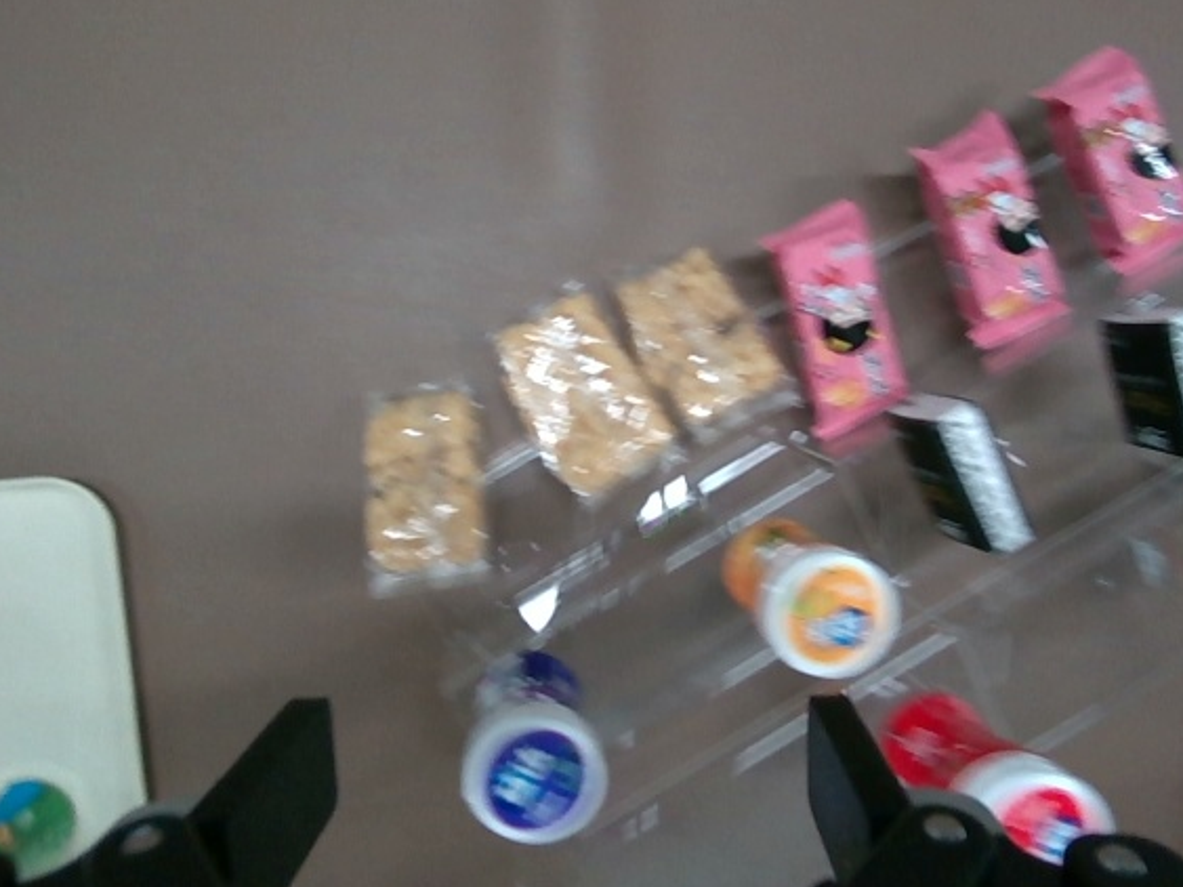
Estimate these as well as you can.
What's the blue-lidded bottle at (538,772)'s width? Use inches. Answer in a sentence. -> The breadth of the blue-lidded bottle at (538,772) is about 2.1 in.
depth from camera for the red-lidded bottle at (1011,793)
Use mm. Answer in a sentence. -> Looking through the camera, the red-lidded bottle at (1011,793) is about 296 mm away.
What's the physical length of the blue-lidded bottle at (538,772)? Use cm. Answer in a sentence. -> Measured end to end, the blue-lidded bottle at (538,772) is approximately 9.0 cm.
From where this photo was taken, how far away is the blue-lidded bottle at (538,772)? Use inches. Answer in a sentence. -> Along the camera's viewing axis, the blue-lidded bottle at (538,772) is 13.1 in out.
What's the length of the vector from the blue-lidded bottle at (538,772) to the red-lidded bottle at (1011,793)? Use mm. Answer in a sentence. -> The blue-lidded bottle at (538,772) and the red-lidded bottle at (1011,793) are 182 mm apart.
